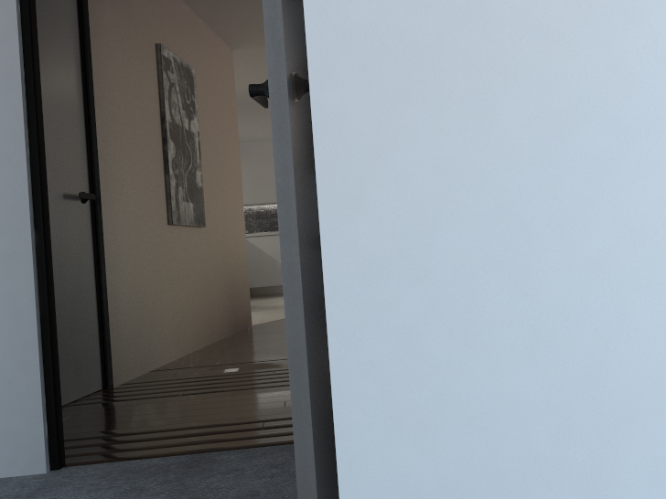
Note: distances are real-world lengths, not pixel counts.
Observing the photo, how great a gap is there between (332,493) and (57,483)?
947 mm

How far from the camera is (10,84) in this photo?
8.25 ft

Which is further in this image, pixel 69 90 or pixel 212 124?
pixel 212 124

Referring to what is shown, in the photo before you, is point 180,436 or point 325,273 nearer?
point 325,273

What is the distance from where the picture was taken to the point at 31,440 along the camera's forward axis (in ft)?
8.24

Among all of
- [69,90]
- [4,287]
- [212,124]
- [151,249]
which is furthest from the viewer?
[212,124]

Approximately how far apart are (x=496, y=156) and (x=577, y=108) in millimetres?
123

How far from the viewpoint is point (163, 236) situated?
510 centimetres

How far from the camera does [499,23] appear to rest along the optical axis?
1035 mm

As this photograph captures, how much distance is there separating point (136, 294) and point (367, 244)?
372 cm

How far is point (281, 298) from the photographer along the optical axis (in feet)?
38.5

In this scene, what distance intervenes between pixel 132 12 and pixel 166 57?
53 centimetres

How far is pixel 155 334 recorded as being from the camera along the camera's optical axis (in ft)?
15.9

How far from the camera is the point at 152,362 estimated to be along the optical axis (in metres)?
4.76

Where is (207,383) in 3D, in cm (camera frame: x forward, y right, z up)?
(406, -62, -66)

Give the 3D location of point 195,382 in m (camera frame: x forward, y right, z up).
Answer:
(4.13, -0.69, -0.67)

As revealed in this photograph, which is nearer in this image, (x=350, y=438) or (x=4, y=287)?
(x=350, y=438)

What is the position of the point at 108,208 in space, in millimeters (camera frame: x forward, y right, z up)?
(4278, -1161, 213)

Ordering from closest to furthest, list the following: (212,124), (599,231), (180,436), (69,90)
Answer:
(599,231), (180,436), (69,90), (212,124)

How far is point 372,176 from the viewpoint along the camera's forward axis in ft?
3.46

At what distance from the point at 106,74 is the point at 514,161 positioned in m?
3.73

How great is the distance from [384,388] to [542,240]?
283mm

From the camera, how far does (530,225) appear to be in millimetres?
1031
